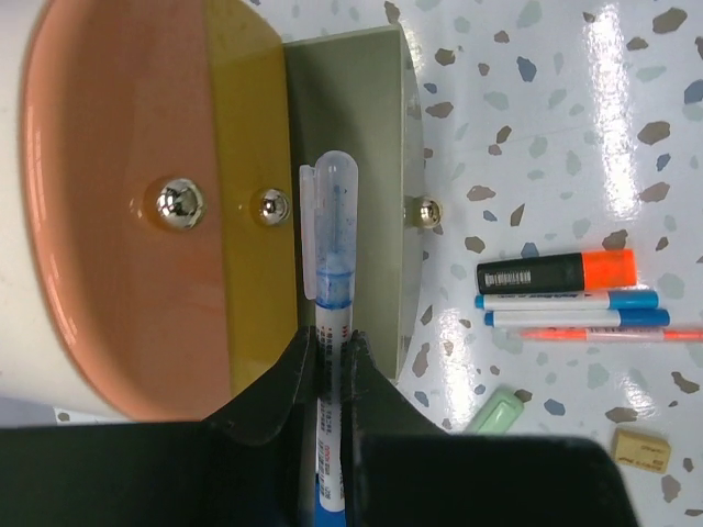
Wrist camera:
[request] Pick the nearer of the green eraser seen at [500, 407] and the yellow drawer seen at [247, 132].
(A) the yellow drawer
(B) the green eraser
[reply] (A) the yellow drawer
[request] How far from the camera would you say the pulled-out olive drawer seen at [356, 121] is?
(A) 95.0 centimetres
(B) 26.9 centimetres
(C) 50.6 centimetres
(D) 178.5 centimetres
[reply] (B) 26.9 centimetres
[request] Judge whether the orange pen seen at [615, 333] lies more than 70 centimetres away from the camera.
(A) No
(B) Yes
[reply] (A) No
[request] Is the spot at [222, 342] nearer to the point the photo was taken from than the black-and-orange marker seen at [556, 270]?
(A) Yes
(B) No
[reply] (A) Yes
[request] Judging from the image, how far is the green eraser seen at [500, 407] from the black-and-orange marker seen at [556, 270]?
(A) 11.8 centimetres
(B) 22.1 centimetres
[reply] (A) 11.8 centimetres
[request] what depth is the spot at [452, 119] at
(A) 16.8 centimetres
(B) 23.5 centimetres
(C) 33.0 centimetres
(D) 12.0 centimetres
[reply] (C) 33.0 centimetres
